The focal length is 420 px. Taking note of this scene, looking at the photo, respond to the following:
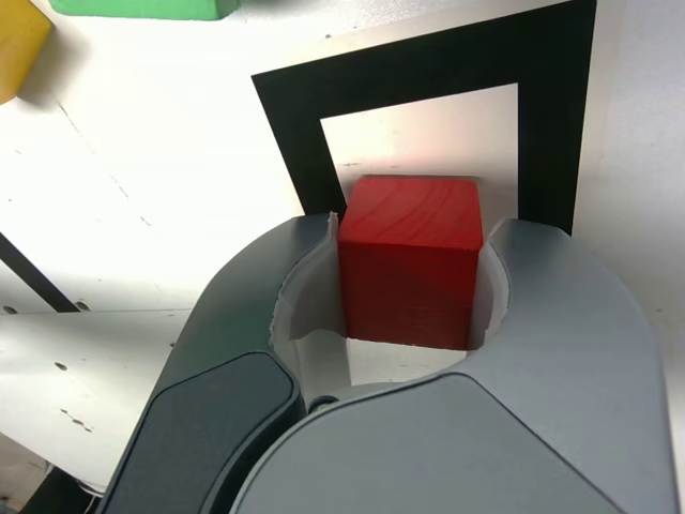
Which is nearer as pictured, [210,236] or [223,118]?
[223,118]

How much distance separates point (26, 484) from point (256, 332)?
492.4 cm

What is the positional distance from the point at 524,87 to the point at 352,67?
5.1 centimetres

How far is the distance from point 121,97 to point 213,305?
103 mm

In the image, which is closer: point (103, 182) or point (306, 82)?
point (306, 82)

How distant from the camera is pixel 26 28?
131 mm

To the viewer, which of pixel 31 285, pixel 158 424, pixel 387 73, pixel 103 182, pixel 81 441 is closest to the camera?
pixel 158 424

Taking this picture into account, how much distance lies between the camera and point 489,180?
0.142 metres

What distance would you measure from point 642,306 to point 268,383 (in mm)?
166

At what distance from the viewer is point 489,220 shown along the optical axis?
0.502ft

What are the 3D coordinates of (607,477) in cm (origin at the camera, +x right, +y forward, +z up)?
(3.2, 4.9, -2.6)

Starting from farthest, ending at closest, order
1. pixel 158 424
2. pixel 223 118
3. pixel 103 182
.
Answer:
pixel 103 182
pixel 223 118
pixel 158 424

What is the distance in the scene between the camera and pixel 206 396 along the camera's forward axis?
0.069m

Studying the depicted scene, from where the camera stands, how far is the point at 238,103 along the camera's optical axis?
141mm

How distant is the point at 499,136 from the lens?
0.131 m

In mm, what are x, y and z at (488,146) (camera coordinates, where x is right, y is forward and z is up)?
(48, 134, 36)

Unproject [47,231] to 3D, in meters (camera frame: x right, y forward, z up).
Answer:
(-0.147, 0.209, 0.013)

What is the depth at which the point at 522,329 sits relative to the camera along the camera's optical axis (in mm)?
70

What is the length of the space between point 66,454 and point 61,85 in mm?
505

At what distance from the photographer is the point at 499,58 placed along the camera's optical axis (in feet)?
0.381

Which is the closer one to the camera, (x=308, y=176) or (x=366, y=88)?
(x=366, y=88)

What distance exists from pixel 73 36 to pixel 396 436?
0.517 feet

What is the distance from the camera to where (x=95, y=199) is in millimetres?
186
